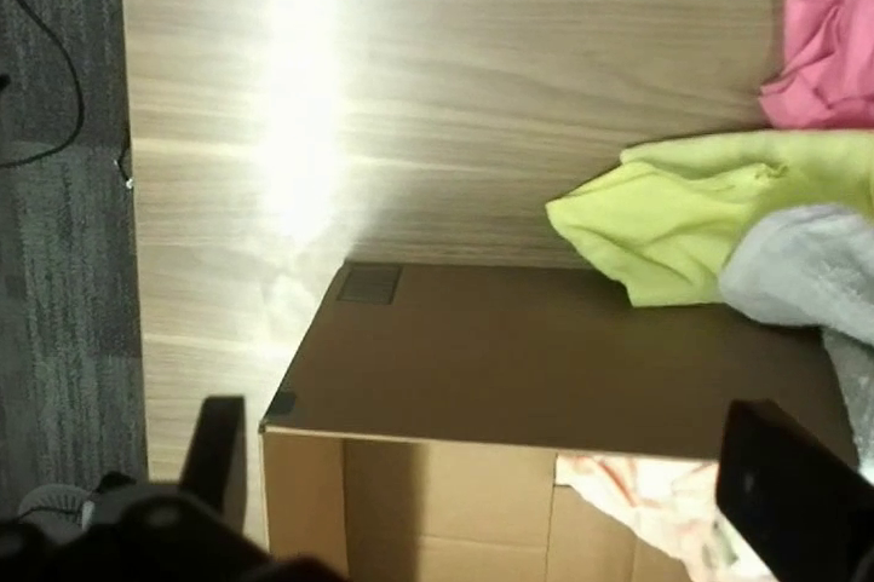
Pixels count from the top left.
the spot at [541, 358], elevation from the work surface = 157 mm
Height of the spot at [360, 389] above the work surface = 211 mm
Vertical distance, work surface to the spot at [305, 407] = 238 mm
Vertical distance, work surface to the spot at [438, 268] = 0 mm
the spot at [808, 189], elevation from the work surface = 42 mm
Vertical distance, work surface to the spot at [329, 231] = 0 mm
